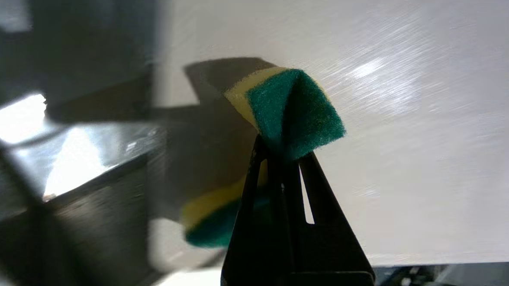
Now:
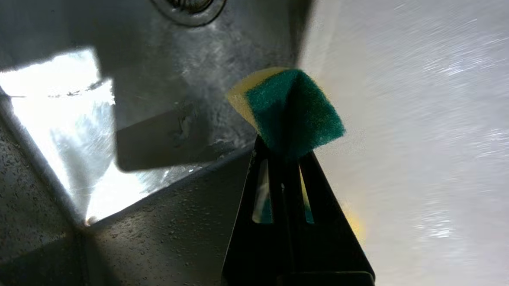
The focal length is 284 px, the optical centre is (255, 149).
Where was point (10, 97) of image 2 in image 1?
out of view
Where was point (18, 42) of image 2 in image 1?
out of view
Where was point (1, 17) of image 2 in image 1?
out of view
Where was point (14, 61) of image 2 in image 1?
out of view
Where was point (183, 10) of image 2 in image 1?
out of view
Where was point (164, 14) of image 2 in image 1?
out of view
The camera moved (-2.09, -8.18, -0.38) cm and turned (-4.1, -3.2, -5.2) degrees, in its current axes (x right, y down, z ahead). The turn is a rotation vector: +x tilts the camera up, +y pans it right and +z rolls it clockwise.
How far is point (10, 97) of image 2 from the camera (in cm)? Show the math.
Match in image 1: out of view, so can't triangulate
Depth by eye ≈ 27.9 cm
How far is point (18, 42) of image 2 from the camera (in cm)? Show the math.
Match in image 1: out of view, so can't triangulate
Depth by eye ≈ 27.2 cm
